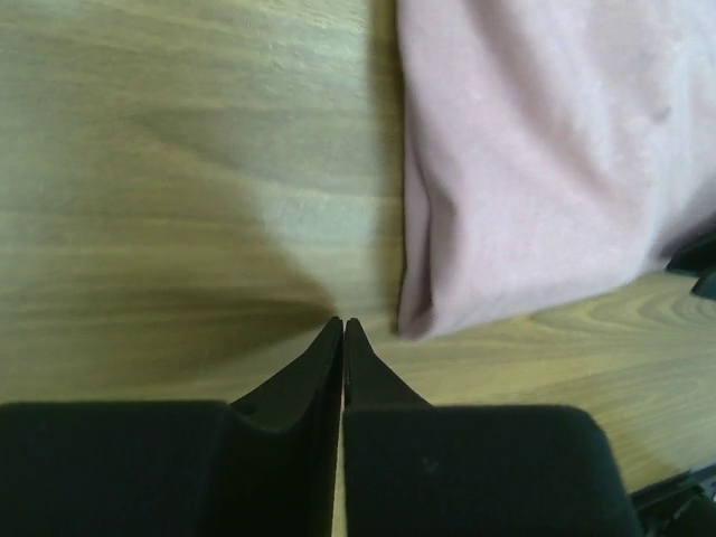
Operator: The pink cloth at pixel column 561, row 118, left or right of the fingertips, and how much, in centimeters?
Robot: It's 7.3 cm right.
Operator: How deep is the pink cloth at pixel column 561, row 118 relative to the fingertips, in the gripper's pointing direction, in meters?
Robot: I'd say 0.052 m.
